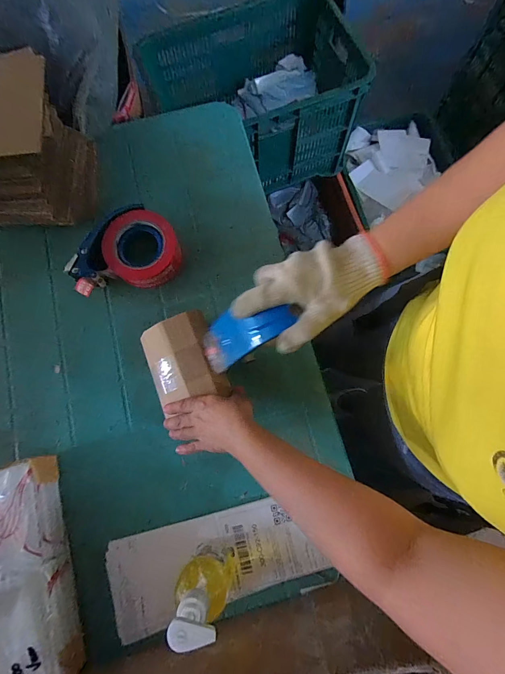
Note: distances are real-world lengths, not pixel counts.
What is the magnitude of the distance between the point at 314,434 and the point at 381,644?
0.724ft

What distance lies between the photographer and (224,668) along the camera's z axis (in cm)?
31.3

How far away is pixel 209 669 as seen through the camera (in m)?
0.316

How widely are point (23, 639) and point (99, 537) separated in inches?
4.54

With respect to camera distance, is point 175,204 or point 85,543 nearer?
point 85,543

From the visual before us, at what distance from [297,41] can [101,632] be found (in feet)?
4.209

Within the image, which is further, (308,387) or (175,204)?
(175,204)

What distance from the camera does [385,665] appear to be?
0.272m

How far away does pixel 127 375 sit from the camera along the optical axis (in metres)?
0.510

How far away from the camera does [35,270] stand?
1.739ft

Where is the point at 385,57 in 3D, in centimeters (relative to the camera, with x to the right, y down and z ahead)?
(59.4, -125.1, 142.1)

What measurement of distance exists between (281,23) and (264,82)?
128mm

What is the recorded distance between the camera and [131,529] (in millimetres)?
450

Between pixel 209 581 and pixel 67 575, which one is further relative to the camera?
pixel 67 575

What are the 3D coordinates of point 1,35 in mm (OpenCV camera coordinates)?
(-345, -413, 435)

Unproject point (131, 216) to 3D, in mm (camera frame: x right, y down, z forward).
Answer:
(-191, -189, 499)

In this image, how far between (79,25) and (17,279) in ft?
1.303

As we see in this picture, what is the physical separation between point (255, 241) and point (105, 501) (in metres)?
0.467

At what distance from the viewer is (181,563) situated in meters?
0.434

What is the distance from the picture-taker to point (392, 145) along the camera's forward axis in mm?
1026

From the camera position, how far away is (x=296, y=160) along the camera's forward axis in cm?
87.2

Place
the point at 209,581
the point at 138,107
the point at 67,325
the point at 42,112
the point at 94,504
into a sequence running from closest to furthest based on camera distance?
1. the point at 209,581
2. the point at 42,112
3. the point at 94,504
4. the point at 67,325
5. the point at 138,107

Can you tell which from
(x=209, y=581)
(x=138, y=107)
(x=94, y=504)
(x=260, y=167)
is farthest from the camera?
(x=260, y=167)
